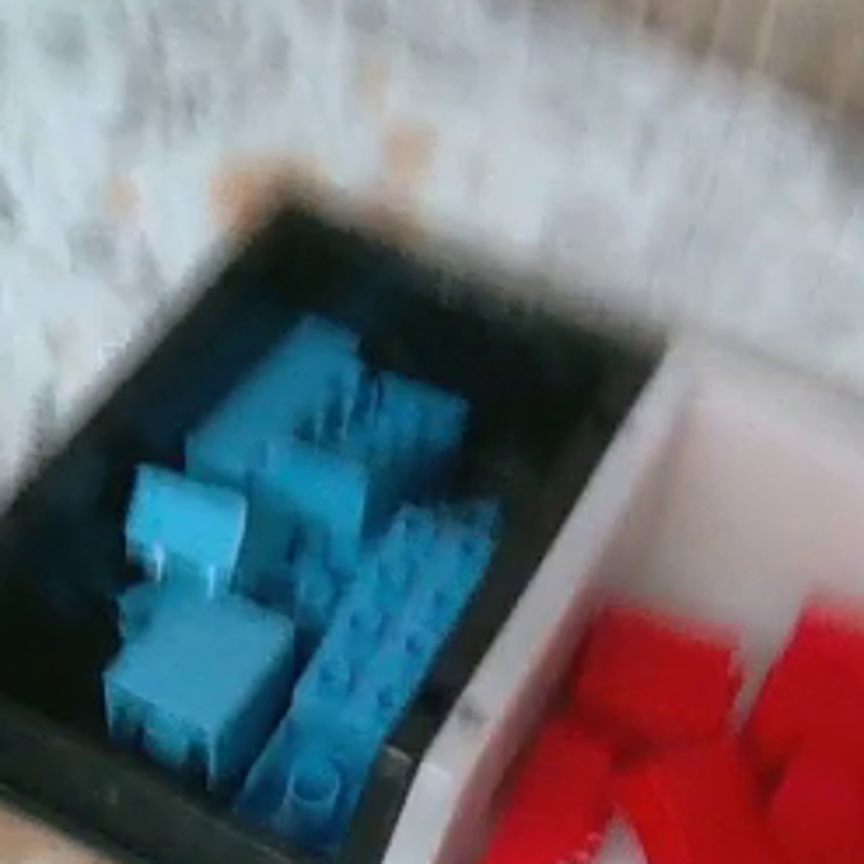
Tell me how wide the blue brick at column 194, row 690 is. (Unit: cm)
approx. 4.1 centimetres

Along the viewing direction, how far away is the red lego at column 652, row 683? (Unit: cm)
approx. 36.1 centimetres

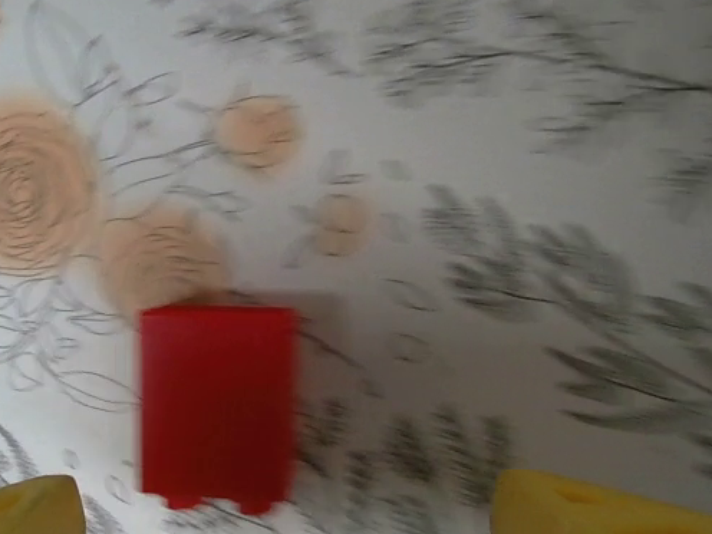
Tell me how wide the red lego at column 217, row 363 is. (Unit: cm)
approx. 3.1 centimetres

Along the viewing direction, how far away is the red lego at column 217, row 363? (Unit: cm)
approx. 11.0 centimetres

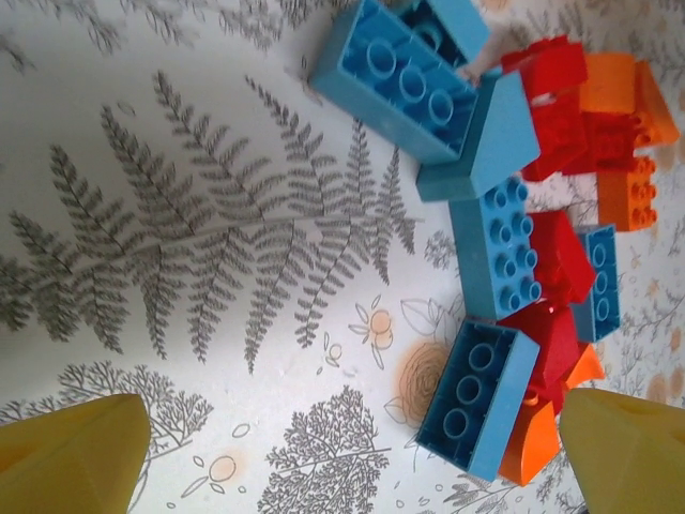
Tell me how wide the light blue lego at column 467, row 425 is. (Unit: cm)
approx. 3.6 centimetres

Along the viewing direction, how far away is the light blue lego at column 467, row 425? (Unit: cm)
approx. 17.9 centimetres

